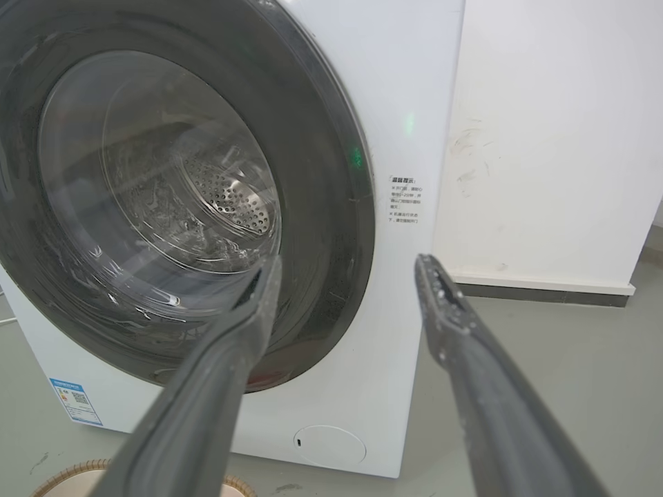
**Could you estimate how far point (251, 109) is from the camera?
A) 29.3 cm B) 133.3 cm C) 62.4 cm**
A

**Could you estimate how far point (16, 422) is from the camera?
A) 42.1 cm B) 25.4 cm C) 69.7 cm**
C

**Could you estimate how far point (88, 450) is from the camera?
A) 167.9 cm B) 64.1 cm C) 39.6 cm D) 103.7 cm**
B

**Could you estimate how far point (588, 132) is from the camera?
A) 45.1 cm B) 79.3 cm**
B

**Could you estimate how far point (80, 172) is from the camera?
A) 4.3 cm B) 43.2 cm C) 20.0 cm D) 9.2 cm**
B

